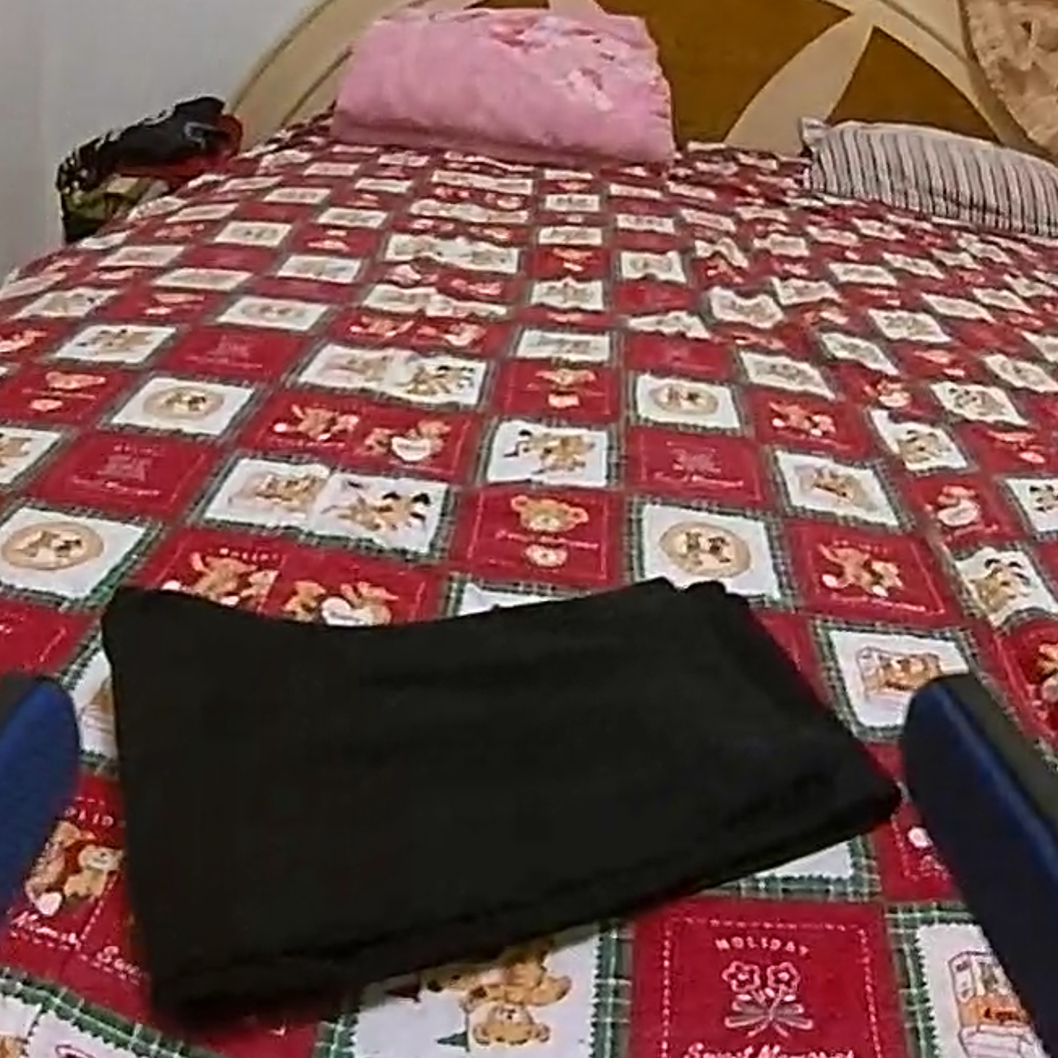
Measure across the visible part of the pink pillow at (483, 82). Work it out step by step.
True size ~ 54.7 cm
Edge pixels: (342, 77), (667, 90)
Size in the image = sqrt((667 - 342)**2 + (90 - 77)**2) = 325 px
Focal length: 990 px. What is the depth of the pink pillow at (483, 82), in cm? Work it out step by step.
Depth = focal length * true size / size in the image = 990 * 54.7 / 325 = 166.6 cm
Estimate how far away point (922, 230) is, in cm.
139.9
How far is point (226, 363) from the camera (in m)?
0.716
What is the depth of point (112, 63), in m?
2.033
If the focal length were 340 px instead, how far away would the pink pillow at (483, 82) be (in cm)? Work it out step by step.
Depth = focal length * true size / size in the image = 340 * 54.7 / 325 = 57.2 cm
